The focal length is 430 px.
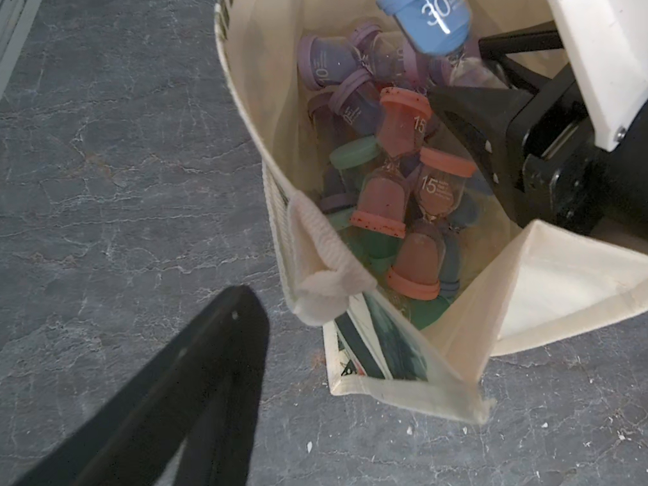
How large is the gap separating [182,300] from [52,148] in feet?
0.586

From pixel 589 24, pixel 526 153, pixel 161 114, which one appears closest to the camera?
pixel 589 24

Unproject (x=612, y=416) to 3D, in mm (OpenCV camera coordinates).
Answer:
(274, 155, 388)

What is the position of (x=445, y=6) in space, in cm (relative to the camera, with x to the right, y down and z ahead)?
(5.4, -9.9, 17.5)

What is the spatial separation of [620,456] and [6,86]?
0.653 m

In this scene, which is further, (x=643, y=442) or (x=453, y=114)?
(x=643, y=442)

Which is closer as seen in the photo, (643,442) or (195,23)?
(643,442)

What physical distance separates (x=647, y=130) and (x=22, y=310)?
43.1cm

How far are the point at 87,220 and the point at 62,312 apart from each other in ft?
0.234

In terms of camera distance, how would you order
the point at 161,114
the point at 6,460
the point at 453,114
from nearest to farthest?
the point at 453,114, the point at 6,460, the point at 161,114

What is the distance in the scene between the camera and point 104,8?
476 millimetres

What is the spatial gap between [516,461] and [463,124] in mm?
311

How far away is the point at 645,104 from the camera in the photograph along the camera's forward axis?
12.6 centimetres

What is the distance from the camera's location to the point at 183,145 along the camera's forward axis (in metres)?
0.436

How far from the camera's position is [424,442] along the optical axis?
0.371 meters

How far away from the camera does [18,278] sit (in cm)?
39.7

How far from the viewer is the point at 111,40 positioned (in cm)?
46.6

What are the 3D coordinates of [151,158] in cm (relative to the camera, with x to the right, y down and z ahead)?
(-15.4, -7.7, 43.0)

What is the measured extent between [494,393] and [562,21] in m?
0.346

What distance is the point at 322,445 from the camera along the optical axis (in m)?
0.367

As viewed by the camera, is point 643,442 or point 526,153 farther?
point 643,442

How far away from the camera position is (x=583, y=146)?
0.442 ft

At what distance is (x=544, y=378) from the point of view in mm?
397
